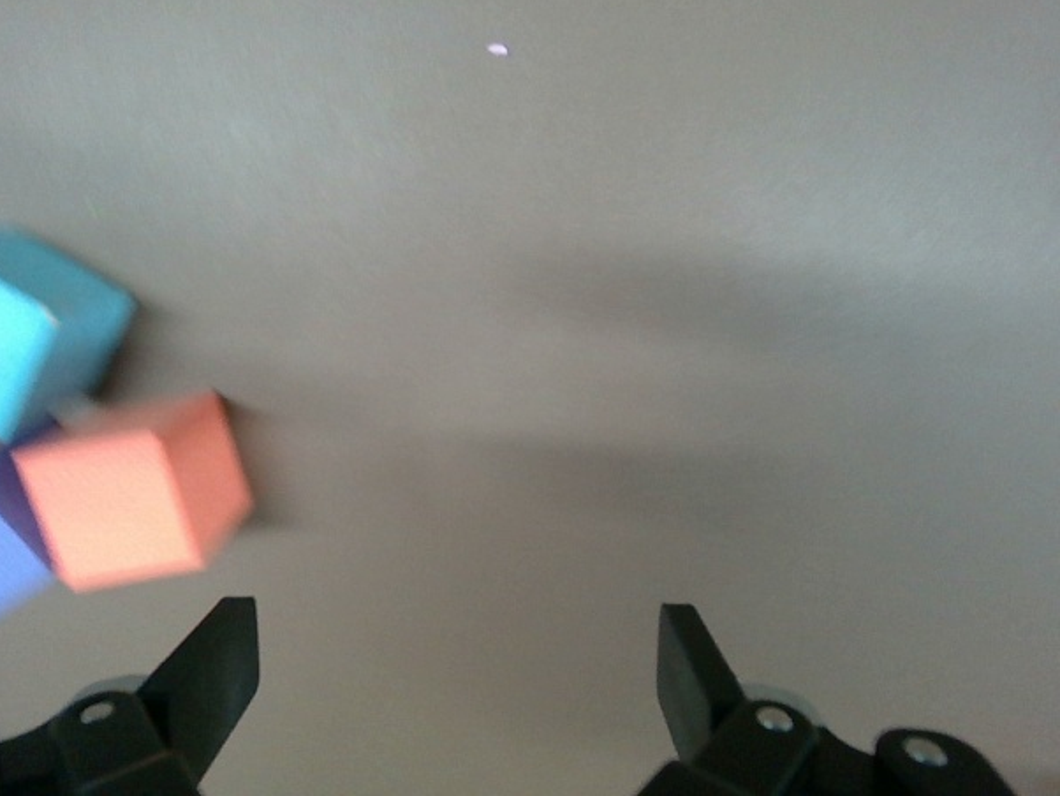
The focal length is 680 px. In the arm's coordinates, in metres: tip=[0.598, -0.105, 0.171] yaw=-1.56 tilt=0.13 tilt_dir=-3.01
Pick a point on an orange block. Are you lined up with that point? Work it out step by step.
Orange block: at (138, 492)
Spot straight below the gripper: (475, 432)
Gap right in the image ~ -0.135 m
Gap up in the image ~ -0.004 m
Image right, in the arm's axes = (cos(yaw), sin(yaw)) = (cos(-1.56), sin(-1.56)) = (0.011, -1.000)
Image up, in the arm's axes = (-sin(yaw), cos(yaw)) = (1.000, 0.011)
Move = gap right * image right + gap up * image up = -0.135 * (0.011, -1.000) + (-0.004) * (1.000, 0.011) = (-0.005, 0.135) m
New position = tip + move = (0.598, -0.105) + (-0.005, 0.135) = (0.593, 0.030) m
Distance to move = sqrt((-0.005)**2 + 0.135**2) = 0.135 m
Lined up (within 0.02 m)? 0.135 >= 0.02, so no
